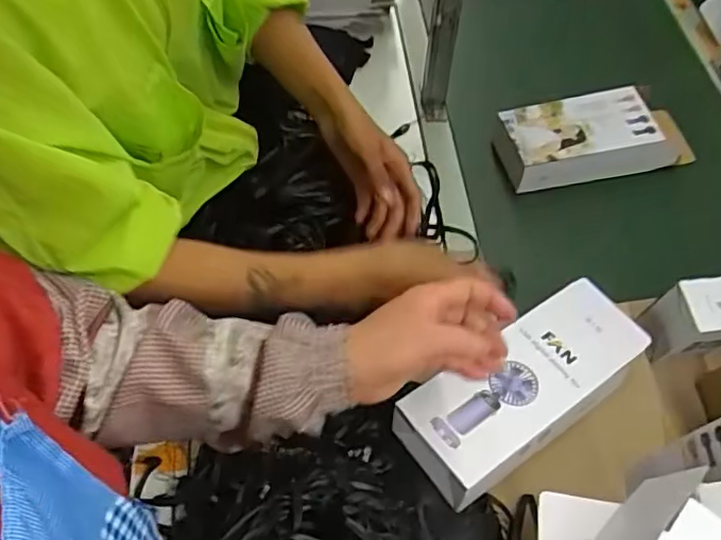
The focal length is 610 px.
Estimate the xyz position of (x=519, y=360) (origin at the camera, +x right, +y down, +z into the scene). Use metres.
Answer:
(0.152, 0.086, 0.583)

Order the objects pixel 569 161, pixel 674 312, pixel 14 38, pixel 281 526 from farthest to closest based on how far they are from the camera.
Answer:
pixel 569 161 > pixel 674 312 > pixel 281 526 > pixel 14 38

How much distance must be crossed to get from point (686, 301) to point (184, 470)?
1.667 ft

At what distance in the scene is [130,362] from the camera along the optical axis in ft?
1.296

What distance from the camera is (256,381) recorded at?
1.297ft

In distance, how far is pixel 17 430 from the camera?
10.29 inches

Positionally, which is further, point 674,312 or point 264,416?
point 674,312

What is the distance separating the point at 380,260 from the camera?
49.9cm

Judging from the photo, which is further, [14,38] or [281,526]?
[281,526]

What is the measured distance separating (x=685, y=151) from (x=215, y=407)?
690 millimetres

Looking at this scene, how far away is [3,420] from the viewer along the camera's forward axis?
0.255 m

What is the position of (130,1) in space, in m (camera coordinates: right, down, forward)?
(-0.173, -0.202, 0.462)

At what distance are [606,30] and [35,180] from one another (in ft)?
4.081

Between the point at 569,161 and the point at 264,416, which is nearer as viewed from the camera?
the point at 264,416

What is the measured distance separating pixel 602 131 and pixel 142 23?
23.13 inches

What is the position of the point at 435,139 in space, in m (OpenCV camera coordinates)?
(0.105, -0.181, 0.850)

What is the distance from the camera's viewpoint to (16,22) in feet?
1.174

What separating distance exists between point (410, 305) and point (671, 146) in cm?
54.7

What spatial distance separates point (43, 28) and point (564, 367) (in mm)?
499

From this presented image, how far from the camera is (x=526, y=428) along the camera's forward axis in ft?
1.757

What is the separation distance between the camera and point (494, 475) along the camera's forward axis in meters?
0.542

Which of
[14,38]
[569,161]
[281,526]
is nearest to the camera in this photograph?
[14,38]

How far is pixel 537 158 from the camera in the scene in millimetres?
749
